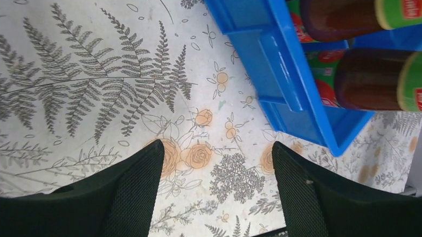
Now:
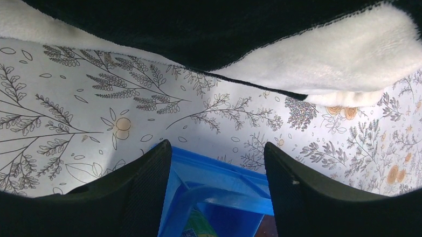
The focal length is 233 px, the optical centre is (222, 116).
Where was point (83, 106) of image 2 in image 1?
out of view
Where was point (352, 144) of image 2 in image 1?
out of view
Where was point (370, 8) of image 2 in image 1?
out of view
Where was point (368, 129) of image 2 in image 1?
out of view
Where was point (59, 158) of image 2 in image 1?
out of view
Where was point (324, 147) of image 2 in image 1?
out of view
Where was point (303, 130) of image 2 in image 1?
out of view
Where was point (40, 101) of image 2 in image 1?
out of view
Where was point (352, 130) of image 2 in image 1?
out of view
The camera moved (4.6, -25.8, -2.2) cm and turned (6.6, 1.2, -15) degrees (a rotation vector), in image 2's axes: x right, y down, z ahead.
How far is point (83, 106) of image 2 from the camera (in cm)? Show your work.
Same point in image 1: out of view, so can't triangulate
Estimated depth ≈ 15.9 cm
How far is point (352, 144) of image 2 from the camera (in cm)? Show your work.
Same point in image 1: out of view, so can't triangulate
Estimated depth ≈ 34.0 cm
